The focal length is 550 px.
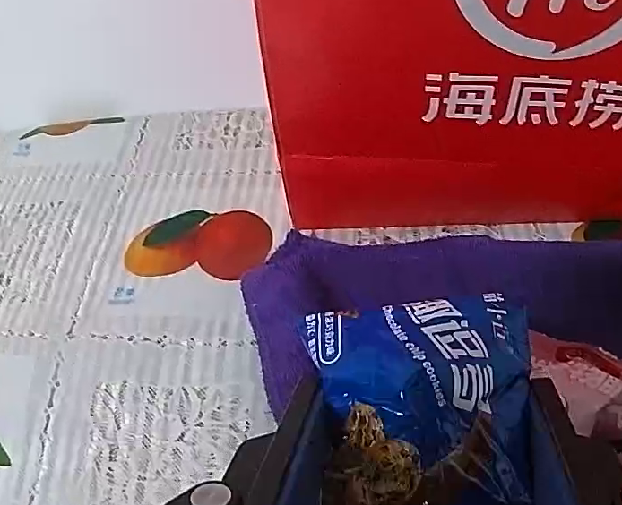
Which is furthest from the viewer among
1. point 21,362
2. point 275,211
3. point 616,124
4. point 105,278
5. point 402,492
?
point 275,211

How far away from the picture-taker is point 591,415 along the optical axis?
0.15 m

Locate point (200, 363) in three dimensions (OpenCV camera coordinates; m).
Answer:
(-0.052, 0.050, 0.247)

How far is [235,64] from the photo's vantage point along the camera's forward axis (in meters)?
0.34

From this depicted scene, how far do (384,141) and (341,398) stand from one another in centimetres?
15.5

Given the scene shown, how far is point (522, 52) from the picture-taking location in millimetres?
193

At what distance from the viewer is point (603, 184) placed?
250 millimetres

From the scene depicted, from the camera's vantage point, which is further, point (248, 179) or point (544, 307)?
point (248, 179)

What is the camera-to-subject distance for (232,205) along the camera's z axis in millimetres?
313

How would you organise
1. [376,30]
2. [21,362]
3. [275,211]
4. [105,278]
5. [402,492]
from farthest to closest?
1. [275,211]
2. [105,278]
3. [21,362]
4. [376,30]
5. [402,492]

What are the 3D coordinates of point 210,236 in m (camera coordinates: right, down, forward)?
(-0.055, -0.008, 0.299)

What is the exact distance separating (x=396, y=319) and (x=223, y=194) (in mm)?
219

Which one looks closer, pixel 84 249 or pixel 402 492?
pixel 402 492

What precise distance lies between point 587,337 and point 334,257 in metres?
0.12

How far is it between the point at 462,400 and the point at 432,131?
156 millimetres

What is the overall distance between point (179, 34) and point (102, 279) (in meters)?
0.16

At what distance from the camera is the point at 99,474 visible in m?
0.21

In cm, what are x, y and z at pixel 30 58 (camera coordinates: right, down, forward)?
(-20.7, -13.4, 34.1)

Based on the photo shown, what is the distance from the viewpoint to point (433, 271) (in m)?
0.23

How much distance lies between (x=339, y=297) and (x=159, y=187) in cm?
15.2

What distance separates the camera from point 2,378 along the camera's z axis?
247mm

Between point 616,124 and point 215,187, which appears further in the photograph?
point 215,187

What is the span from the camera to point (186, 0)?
30.9cm
